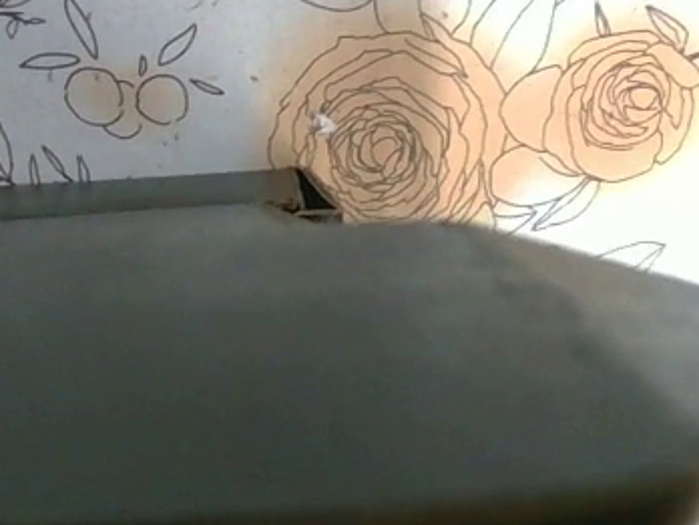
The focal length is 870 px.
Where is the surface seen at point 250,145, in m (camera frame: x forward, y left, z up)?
(0.143, 0.016, 0.019)

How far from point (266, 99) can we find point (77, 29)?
0.031 metres

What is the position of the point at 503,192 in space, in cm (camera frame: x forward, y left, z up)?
(15.2, -2.7, 1.2)

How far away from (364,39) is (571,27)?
0.034 m

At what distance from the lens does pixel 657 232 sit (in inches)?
6.30

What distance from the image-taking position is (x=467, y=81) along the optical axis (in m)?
0.144

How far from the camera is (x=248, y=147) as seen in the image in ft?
0.470

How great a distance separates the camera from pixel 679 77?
15.0 cm

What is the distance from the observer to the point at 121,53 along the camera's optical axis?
13.5 centimetres

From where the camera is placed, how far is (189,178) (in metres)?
0.143

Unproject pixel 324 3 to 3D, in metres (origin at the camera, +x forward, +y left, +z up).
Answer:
(0.136, 0.004, 0.040)

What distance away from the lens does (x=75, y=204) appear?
13.9 centimetres

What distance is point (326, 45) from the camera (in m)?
0.139

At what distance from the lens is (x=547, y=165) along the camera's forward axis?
0.152 metres

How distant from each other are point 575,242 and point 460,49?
41 mm
